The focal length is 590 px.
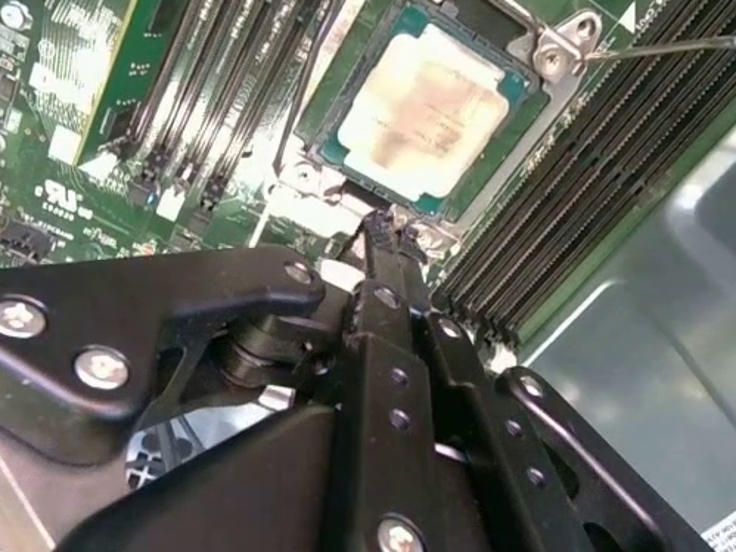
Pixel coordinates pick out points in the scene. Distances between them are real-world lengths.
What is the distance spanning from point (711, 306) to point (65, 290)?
0.174m

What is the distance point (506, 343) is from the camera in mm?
227

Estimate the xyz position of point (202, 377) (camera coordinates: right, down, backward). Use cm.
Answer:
(-3.0, 1.8, -10.4)

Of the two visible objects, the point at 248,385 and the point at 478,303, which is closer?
the point at 248,385

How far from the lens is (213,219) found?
0.208 meters

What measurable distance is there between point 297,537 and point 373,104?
0.143m

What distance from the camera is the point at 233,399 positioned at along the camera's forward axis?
10.5cm

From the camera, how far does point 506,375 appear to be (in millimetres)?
121

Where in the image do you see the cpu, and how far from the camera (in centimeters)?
[425,96], 18.0 centimeters

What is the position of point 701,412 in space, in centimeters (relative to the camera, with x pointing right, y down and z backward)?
(9.1, 3.8, -16.3)

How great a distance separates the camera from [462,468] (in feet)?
0.297

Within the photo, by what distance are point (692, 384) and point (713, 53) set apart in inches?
3.91

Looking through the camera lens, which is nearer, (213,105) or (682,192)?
(213,105)

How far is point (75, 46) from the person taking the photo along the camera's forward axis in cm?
17.5

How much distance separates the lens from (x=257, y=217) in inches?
8.21

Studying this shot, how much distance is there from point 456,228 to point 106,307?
0.494 feet

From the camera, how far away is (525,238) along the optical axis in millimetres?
212

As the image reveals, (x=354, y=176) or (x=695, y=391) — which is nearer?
(x=695, y=391)
